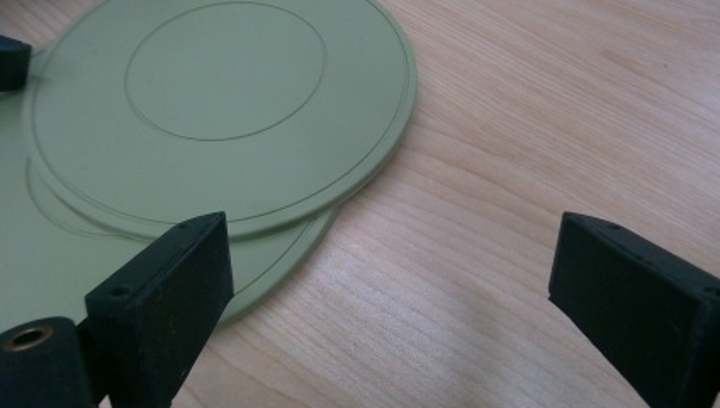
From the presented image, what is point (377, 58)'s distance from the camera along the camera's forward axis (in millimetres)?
166

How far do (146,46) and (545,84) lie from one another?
18.6cm

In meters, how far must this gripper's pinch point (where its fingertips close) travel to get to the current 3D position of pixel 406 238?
0.028

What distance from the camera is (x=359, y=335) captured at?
4.79 inches

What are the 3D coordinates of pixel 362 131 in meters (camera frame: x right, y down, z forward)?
(0.001, -0.029, 0.147)

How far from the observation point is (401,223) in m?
0.141

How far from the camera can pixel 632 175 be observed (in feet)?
0.503

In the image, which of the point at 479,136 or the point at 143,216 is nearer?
the point at 143,216

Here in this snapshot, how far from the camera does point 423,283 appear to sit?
13.0cm

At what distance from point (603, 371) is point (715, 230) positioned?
78 mm

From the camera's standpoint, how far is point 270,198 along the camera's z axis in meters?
0.131

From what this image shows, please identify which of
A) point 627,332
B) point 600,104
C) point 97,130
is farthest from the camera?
point 600,104

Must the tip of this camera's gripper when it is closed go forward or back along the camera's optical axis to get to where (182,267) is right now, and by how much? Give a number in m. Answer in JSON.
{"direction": "back", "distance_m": 0.043}

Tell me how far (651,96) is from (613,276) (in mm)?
149

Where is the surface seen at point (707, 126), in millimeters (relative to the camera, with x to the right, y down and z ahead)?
(158, -35, 166)

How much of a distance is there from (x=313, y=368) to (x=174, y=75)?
0.434 feet

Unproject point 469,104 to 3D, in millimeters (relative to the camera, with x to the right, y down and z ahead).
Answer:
(50, -45, 169)

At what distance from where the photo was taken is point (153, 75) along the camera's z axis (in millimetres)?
158

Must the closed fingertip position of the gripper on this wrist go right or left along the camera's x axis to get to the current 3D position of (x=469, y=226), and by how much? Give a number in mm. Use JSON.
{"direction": "right", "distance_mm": 33}

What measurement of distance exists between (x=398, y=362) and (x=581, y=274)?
6.3 cm

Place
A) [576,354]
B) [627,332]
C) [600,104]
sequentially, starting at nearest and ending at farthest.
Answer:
1. [627,332]
2. [576,354]
3. [600,104]

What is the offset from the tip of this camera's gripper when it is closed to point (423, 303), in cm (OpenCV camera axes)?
(1.3, 2.8, 1.5)

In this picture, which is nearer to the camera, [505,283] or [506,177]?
[505,283]

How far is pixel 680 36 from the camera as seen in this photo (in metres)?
0.194

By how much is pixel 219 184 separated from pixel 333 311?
0.199 feet

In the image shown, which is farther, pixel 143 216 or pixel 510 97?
pixel 510 97

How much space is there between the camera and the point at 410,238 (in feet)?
0.452
